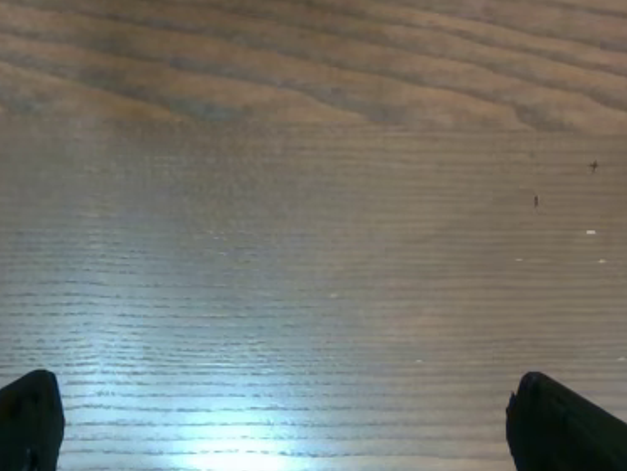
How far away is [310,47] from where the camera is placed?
250 mm

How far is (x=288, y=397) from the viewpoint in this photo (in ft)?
0.893

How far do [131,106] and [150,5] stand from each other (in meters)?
0.045

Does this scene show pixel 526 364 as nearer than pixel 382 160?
No

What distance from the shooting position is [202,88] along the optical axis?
24.1 cm

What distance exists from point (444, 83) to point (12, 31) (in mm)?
198

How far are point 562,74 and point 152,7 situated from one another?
0.206 metres

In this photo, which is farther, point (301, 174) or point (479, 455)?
point (479, 455)

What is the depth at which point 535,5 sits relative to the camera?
27.4cm

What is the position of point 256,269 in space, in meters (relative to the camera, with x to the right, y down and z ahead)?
(-0.028, 0.016, 0.259)

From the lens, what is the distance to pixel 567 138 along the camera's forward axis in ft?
0.948

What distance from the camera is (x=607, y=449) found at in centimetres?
7.2

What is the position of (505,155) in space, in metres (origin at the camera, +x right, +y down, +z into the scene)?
(0.097, -0.041, 0.282)

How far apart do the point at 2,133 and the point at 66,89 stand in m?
0.033

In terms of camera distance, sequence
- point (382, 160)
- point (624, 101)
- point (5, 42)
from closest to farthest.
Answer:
point (5, 42)
point (382, 160)
point (624, 101)

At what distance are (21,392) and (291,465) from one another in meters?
0.217

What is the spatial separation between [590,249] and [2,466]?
0.298 m

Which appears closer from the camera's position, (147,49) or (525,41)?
(147,49)

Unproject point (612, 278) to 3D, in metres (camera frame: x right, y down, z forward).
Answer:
(0.163, 0.023, 0.308)

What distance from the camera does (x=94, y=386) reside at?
249 mm

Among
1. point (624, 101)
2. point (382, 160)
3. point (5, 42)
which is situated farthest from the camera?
point (624, 101)

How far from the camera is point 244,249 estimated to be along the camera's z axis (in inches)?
10.08

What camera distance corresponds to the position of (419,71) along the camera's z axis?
0.867ft
